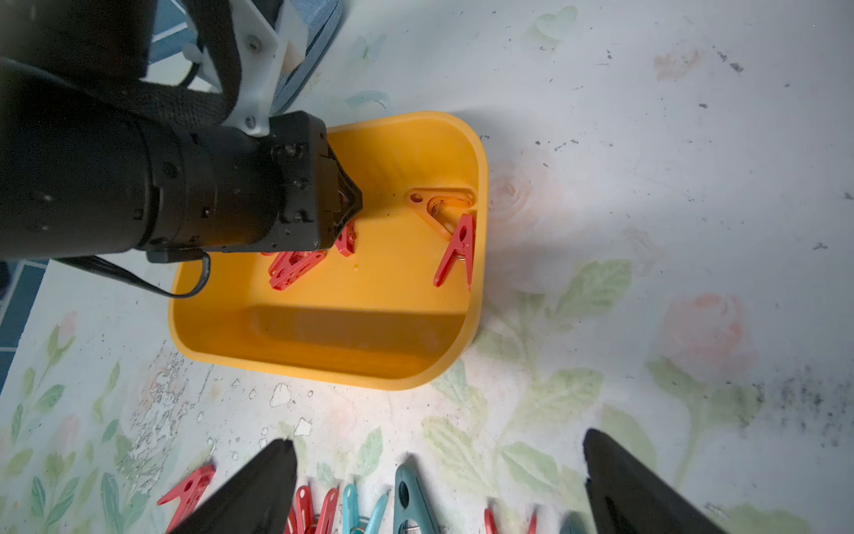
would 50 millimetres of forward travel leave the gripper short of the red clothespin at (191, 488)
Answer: Yes
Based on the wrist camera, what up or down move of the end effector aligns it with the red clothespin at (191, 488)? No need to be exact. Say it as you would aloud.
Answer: Down by one hundred eighty-two millimetres
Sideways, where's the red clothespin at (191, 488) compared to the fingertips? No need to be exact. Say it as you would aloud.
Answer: Left by two hundred nine millimetres
